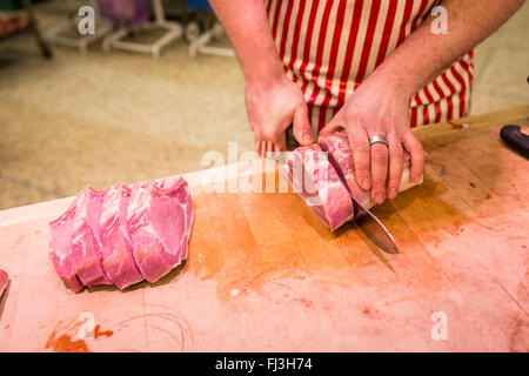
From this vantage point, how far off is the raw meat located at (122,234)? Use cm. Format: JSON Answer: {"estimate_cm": 61.2}
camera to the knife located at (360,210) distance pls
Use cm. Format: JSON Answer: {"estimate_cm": 64.2}
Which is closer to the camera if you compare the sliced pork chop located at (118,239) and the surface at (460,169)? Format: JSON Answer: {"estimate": "sliced pork chop located at (118,239)"}
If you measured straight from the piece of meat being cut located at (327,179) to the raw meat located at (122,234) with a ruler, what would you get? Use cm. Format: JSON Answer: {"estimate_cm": 23.4}
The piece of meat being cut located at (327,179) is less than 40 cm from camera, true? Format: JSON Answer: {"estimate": false}
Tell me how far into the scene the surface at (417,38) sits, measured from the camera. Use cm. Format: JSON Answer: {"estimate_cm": 65.7}
